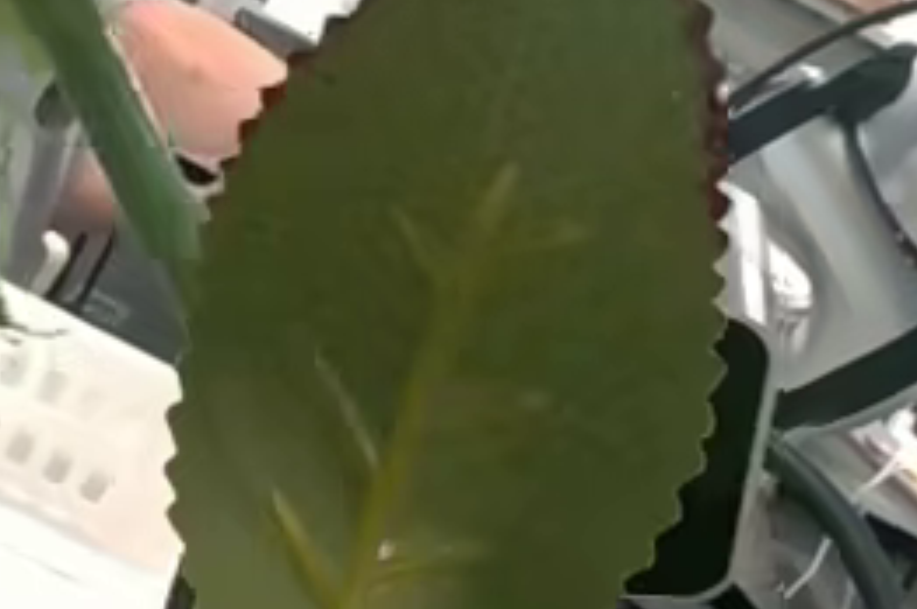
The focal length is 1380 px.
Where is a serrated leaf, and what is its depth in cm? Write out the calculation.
Position in the image: (460, 330)
Endpoints: (197, 290), (715, 290)
Apparent span = 715 − 197 = 518 px
Actual span ≈ 3.4 cm
Distance from the camera = focal length × actual span / apparent span = 1380 × 3.4 / 518 = 9.1 cm
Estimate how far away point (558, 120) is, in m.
0.086
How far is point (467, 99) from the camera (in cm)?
8.6
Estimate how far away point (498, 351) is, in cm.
8.9
